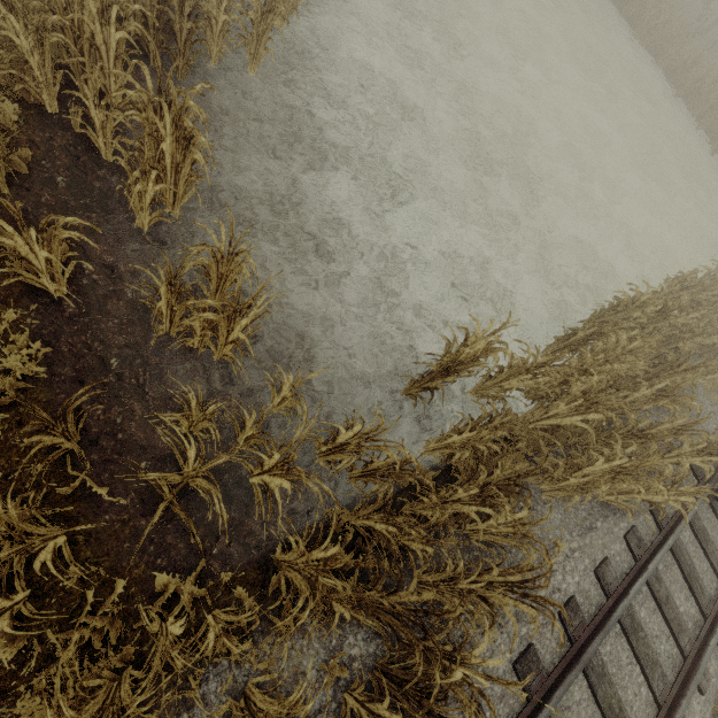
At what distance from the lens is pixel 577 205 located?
38.5ft

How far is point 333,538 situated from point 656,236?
54.6 ft

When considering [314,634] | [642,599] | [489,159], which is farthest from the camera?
[489,159]

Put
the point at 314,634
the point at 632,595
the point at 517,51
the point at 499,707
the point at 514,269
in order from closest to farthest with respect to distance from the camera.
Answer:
the point at 314,634 < the point at 499,707 < the point at 632,595 < the point at 514,269 < the point at 517,51

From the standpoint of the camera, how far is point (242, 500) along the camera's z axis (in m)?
4.40

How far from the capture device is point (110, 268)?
15.1 ft

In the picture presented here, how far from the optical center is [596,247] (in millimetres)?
11351

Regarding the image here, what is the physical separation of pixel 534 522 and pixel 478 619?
159cm

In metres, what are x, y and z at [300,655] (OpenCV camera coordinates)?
(-0.59, 2.98, 3.68)

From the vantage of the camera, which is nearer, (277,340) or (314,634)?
(314,634)

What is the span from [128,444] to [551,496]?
6072mm

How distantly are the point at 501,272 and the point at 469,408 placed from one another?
3.70 meters

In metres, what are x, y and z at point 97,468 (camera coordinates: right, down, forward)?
(-2.75, 1.15, 3.86)

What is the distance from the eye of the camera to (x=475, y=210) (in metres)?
8.87

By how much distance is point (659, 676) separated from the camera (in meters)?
5.38

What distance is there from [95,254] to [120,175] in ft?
4.29

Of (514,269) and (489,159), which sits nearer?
(514,269)

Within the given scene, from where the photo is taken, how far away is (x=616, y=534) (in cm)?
603

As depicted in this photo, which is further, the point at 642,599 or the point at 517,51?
the point at 517,51

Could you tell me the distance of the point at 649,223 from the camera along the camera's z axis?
46.8 ft

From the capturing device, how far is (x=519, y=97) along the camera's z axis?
12413mm

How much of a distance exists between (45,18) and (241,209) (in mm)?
3186

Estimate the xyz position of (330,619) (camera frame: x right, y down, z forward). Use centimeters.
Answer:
(-30, 274, 385)
